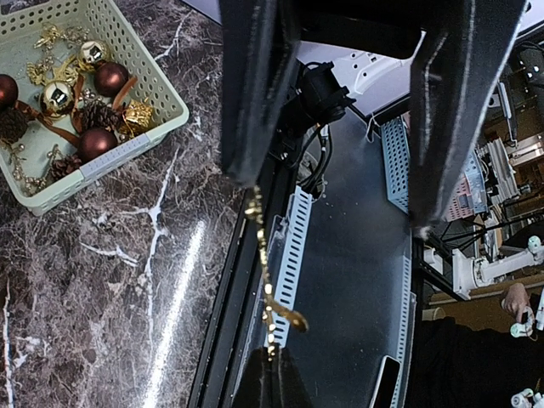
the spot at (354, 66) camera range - 15 inches
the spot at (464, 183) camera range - 21 inches
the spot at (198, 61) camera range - 18 inches
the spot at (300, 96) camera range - 18 inches
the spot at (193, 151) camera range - 16 inches
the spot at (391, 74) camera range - 23 inches
